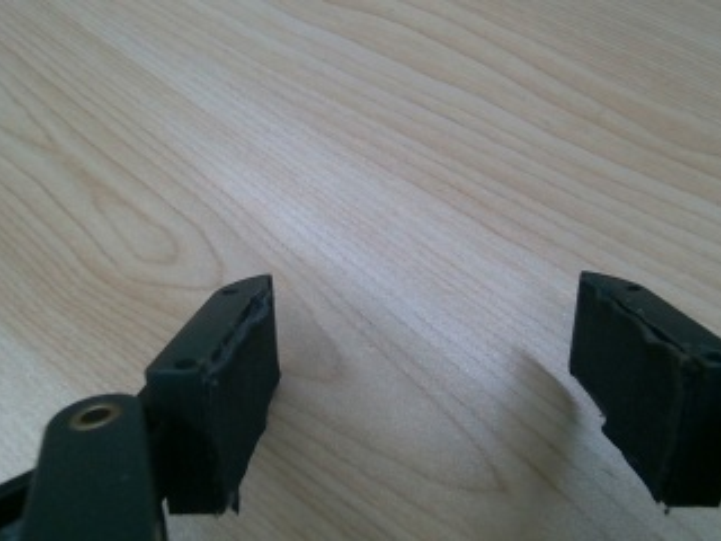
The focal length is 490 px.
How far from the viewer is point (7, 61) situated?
0.157m

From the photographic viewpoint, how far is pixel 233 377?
69 mm

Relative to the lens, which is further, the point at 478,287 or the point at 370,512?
the point at 478,287

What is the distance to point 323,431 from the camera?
0.101m

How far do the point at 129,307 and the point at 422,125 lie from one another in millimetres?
95

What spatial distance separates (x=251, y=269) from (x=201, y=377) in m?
0.061

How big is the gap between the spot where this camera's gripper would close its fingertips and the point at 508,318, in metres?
0.022

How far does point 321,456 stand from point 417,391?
0.080ft

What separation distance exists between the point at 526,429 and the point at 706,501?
38mm

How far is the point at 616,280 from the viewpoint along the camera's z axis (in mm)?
85

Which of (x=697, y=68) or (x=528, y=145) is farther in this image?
(x=697, y=68)

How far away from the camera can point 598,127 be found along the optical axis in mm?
151

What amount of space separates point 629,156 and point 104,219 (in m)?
0.150

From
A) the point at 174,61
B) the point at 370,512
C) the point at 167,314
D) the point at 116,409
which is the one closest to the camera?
the point at 116,409

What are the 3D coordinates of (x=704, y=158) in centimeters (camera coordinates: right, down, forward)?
(10.7, -3.5, 14.6)

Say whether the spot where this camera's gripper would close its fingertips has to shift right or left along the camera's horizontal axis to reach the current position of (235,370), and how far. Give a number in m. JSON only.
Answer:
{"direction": "left", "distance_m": 0.032}

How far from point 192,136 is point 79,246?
4.4cm

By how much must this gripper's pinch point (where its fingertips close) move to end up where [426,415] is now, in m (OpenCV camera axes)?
(0.000, 0.024, -0.009)

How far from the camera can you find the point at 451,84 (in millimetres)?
159

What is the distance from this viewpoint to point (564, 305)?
0.118 metres

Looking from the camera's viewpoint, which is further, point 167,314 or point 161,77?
point 161,77

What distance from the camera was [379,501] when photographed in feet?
0.308

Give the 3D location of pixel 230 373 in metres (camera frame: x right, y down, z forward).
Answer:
(-0.018, 0.014, 0.068)

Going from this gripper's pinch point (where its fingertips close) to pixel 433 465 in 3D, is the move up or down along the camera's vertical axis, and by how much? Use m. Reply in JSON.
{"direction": "down", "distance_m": 0.033}

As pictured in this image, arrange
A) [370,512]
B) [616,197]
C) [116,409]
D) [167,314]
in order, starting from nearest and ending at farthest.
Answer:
[116,409] → [370,512] → [167,314] → [616,197]

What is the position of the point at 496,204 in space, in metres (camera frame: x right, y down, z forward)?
(0.038, -0.018, 0.133)

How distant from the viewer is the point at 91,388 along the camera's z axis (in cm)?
10.4
